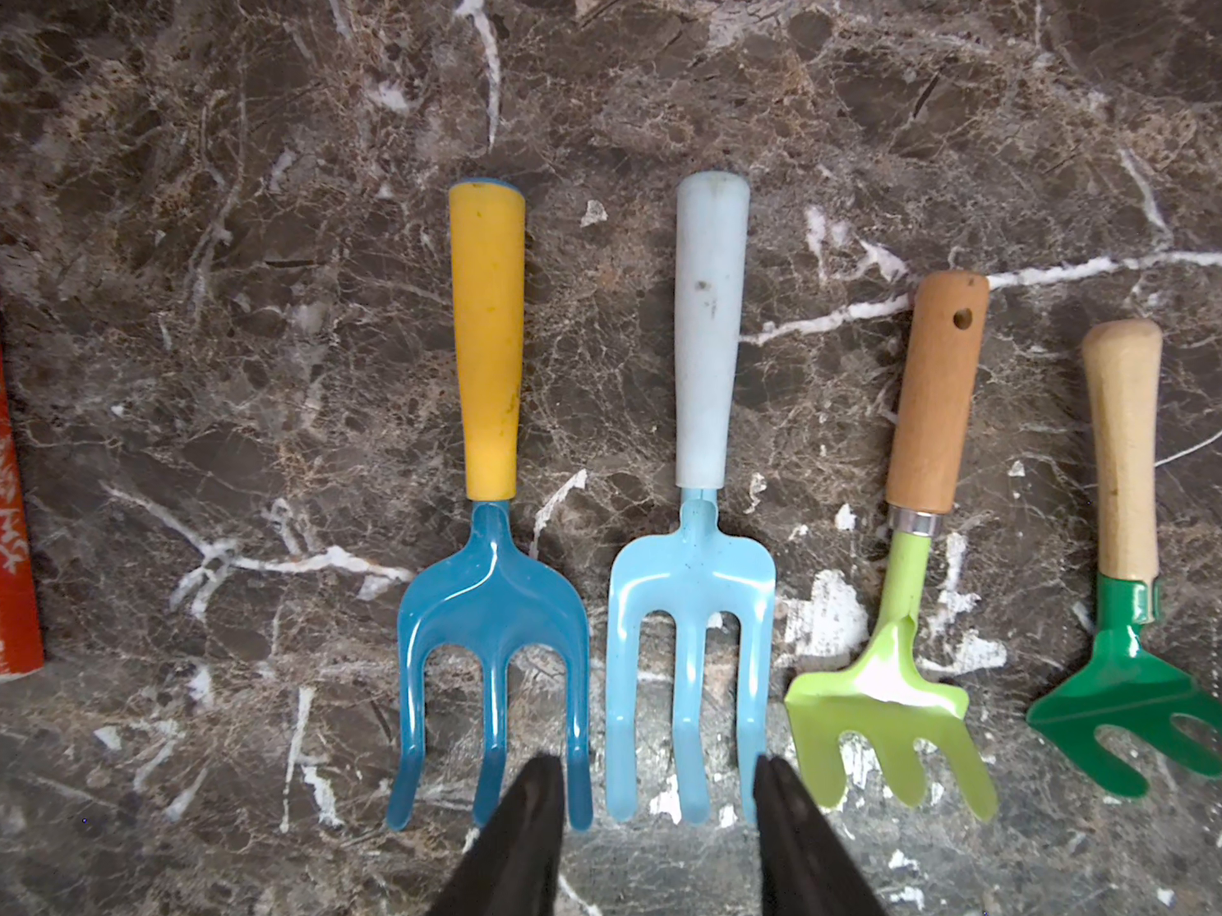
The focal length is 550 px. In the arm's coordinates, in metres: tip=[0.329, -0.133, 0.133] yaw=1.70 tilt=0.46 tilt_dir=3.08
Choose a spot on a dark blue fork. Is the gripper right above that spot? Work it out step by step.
Dark blue fork: pixel (495, 614)
Going straight down, the gripper lands at: (630, 612)
Gap right in the picture ≈ -0.050 m
Gap up in the picture ≈ 0.000 m
Picture right, in the arm's axes = (cos(yaw), sin(yaw)) = (cos(1.70), sin(1.70)) = (-0.129, 0.992)
Picture up, in the arm's axes = (-sin(yaw), cos(yaw)) = (-0.992, -0.129)
Move = gap right · picture right + gap up · picture up = -0.050 · (-0.129, 0.992) + 0.000 · (-0.992, -0.129) = (0.006, -0.050) m
Target = tip + move = (0.329, -0.133) + (0.006, -0.050) = (0.335, -0.183) m
Length of the move = √(0.006² + (-0.050)²) = 0.050 m
Lined up (within 0.02 m)? 0.050 ≥ 0.02, so no
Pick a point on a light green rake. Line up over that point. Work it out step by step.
Light green rake: pixel (885, 708)
Going straight down, the gripper lands at: (630, 612)
Gap right in the picture ≈ 0.100 m
Gap up in the picture ≈ -0.038 m
Picture right, in the arm's axes = (cos(yaw), sin(yaw)) = (cos(1.70), sin(1.70)) = (-0.129, 0.992)
Picture up, in the arm's axes = (-sin(yaw), cos(yaw)) = (-0.992, -0.129)
Move = gap right · picture right + gap up · picture up = 0.100 · (-0.129, 0.992) + (-0.038) · (-0.992, -0.129) = (0.025, 0.104) m
Target = tip + move = (0.329, -0.133) + (0.025, 0.104) = (0.354, -0.029) m
Length of the move = √(0.025² + 0.104²) = 0.107 m
Already lined up (within 0.02 m)? 0.107 ≥ 0.02, so no
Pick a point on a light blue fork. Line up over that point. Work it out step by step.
Light blue fork: pixel (692, 597)
Going straight down, the gripper lands at: (630, 612)
Gap right in the picture ≈ 0.023 m
Gap up in the picture ≈ 0.004 m
Picture right, in the arm's axes = (cos(yaw), sin(yaw)) = (cos(1.70), sin(1.70)) = (-0.129, 0.992)
Picture up, in the arm's axes = (-sin(yaw), cos(yaw)) = (-0.992, -0.129)
Move = gap right · picture right + gap up · picture up = 0.023 · (-0.129, 0.992) + 0.004 · (-0.992, -0.129) = (-0.007, 0.022) m
Target = tip + move = (0.329, -0.133) + (-0.007, 0.022) = (0.322, -0.111) m
Length of the move = √((-0.007)² + 0.022²) = 0.023 m
Already lined up (within 0.02 m)? 0.023 ≥ 0.02, so no
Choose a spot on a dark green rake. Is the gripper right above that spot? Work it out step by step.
Dark green rake: pixel (1141, 708)
Going straight down, the gripper lands at: (630, 612)
Gap right in the picture ≈ 0.199 m
Gap up in the picture ≈ -0.039 m
Picture right, in the arm's axes = (cos(yaw), sin(yaw)) = (cos(1.70), sin(1.70)) = (-0.129, 0.992)
Picture up, in the arm's axes = (-sin(yaw), cos(yaw)) = (-0.992, -0.129)
Move = gap right · picture right + gap up · picture up = 0.199 · (-0.129, 0.992) + (-0.039) · (-0.992, -0.129) = (0.013, 0.202) m
Target = tip + move = (0.329, -0.133) + (0.013, 0.202) = (0.342, 0.069) m
Length of the move = √(0.013² + 0.202²) = 0.202 m
Lined up (within 0.02 m)? 0.202 ≥ 0.02, so no
